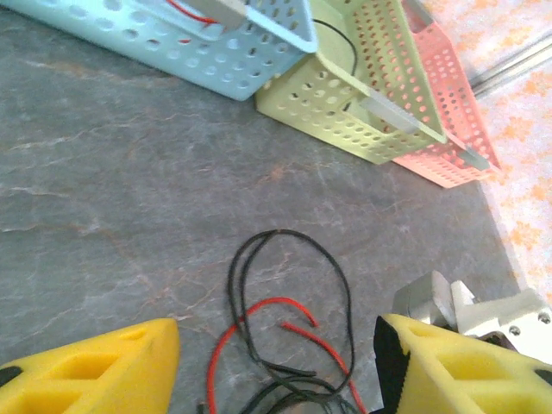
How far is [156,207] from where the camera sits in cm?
21.1

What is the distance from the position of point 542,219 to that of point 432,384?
0.77 meters

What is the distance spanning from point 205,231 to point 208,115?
97 mm

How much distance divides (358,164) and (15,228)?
0.33 m

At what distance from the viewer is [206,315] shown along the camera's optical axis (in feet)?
0.68

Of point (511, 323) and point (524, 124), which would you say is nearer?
point (511, 323)

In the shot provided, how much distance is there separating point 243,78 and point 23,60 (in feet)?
0.46

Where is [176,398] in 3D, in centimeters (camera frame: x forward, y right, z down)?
(17.9, -5.1, 10.1)

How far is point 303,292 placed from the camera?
0.27m

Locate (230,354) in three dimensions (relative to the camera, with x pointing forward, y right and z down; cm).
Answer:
(20.8, -2.5, 9.1)

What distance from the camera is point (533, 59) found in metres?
0.68

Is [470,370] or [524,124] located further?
[524,124]

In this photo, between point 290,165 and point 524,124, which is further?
point 524,124

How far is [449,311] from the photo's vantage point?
0.13 metres

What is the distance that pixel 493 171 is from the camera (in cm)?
47.4

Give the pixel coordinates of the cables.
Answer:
(289, 392)

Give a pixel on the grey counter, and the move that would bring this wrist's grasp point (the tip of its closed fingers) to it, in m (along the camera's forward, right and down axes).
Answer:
(104, 172), offset (0.103, -0.099, -0.055)

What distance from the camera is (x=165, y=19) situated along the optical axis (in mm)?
200

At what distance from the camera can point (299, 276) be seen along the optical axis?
270 mm
